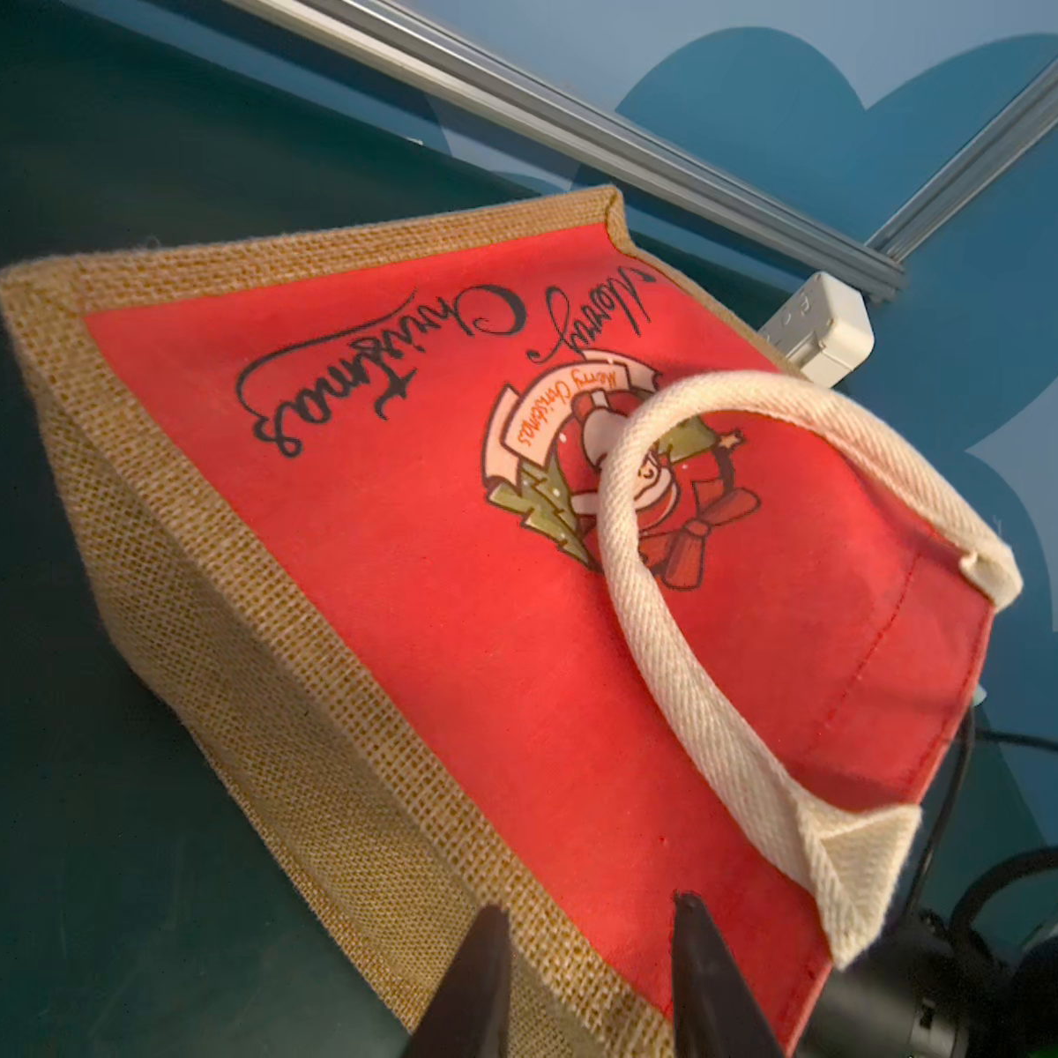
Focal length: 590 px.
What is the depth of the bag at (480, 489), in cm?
14.8
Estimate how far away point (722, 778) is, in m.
0.146
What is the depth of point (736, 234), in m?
0.636
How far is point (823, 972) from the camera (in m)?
0.131
